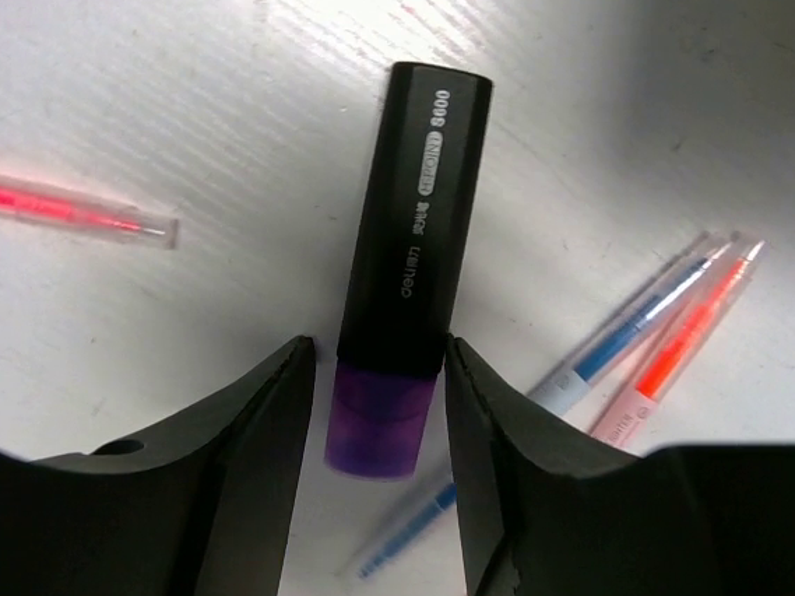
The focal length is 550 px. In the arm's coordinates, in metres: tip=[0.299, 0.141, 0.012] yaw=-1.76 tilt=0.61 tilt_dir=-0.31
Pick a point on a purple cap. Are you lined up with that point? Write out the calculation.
Purple cap: pixel (379, 424)
Going straight down, the gripper lands at: (378, 350)
Error right in the image ≈ 0.000 m
Error up in the image ≈ -0.014 m
Image right, in the arm's axes = (cos(yaw), sin(yaw)) = (cos(-1.76), sin(-1.76)) = (-0.188, -0.982)
Image up, in the arm's axes = (-sin(yaw), cos(yaw)) = (0.982, -0.188)
Move = error right * image right + error up * image up = 0.000 * (-0.188, -0.982) + (-0.014) * (0.982, -0.188) = (-0.014, 0.003) m
New position = tip + move = (0.299, 0.141) + (-0.014, 0.003) = (0.285, 0.144) m
Distance to move = sqrt((-0.014)^2 + 0.003^2) = 0.014 m
Lined up (within 0.02 m)? 0.014 < 0.02, so yes
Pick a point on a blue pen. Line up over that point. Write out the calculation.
Blue pen: pixel (640, 330)
Going straight down, the gripper lands at: (378, 350)
Error right in the image ≈ 0.075 m
Error up in the image ≈ 0.004 m
Image right, in the arm's axes = (cos(yaw), sin(yaw)) = (cos(-1.76), sin(-1.76)) = (-0.188, -0.982)
Image up, in the arm's axes = (-sin(yaw), cos(yaw)) = (0.982, -0.188)
Move = error right * image right + error up * image up = 0.075 * (-0.188, -0.982) + 0.004 * (0.982, -0.188) = (-0.010, -0.074) m
New position = tip + move = (0.299, 0.141) + (-0.010, -0.074) = (0.289, 0.067) m
Distance to move = sqrt((-0.010)^2 + (-0.074)^2) = 0.075 m
Lined up already (within 0.02 m)? 0.075 >= 0.02, so no
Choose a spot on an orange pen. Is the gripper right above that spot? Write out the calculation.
Orange pen: pixel (693, 323)
Going straight down, the gripper lands at: (378, 350)
Error right in the image ≈ 0.090 m
Error up in the image ≈ 0.006 m
Image right, in the arm's axes = (cos(yaw), sin(yaw)) = (cos(-1.76), sin(-1.76)) = (-0.188, -0.982)
Image up, in the arm's axes = (-sin(yaw), cos(yaw)) = (0.982, -0.188)
Move = error right * image right + error up * image up = 0.090 * (-0.188, -0.982) + 0.006 * (0.982, -0.188) = (-0.011, -0.090) m
New position = tip + move = (0.299, 0.141) + (-0.011, -0.090) = (0.288, 0.051) m
Distance to move = sqrt((-0.011)^2 + (-0.090)^2) = 0.091 m
Lined up (within 0.02 m)? 0.091 >= 0.02, so no
